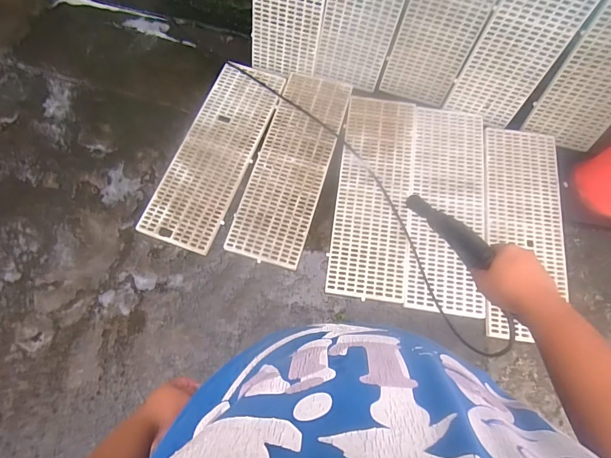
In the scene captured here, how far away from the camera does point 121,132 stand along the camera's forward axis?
167.8 cm

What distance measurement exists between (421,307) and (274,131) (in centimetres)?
97.2

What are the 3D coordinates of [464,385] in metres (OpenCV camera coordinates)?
(0.122, 0.120, 0.284)

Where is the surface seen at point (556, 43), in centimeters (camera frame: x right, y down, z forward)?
(98.2, -72.5, 145.8)

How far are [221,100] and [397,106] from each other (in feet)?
2.668

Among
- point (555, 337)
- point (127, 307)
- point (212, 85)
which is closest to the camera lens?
point (555, 337)

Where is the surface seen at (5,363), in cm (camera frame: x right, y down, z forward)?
(-110.0, 49.5, 136.5)

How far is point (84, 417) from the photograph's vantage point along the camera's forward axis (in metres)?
1.292

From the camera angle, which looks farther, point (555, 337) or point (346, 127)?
point (346, 127)

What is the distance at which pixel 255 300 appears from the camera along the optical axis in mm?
1431

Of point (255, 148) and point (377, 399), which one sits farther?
point (255, 148)

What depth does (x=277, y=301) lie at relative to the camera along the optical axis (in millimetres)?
1426

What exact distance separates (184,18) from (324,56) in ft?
2.535

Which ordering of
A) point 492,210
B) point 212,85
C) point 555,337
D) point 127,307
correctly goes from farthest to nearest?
point 212,85 > point 492,210 > point 127,307 > point 555,337

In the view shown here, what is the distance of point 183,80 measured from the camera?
1764mm

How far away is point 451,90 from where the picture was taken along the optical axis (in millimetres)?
1688

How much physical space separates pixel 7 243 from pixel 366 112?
161.1 centimetres

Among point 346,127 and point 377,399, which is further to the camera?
point 346,127

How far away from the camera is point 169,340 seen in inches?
54.31

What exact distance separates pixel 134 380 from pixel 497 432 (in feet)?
4.527

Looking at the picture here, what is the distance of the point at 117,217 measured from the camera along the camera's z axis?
5.049ft

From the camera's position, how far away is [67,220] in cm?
152.7

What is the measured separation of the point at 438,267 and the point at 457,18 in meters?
0.992
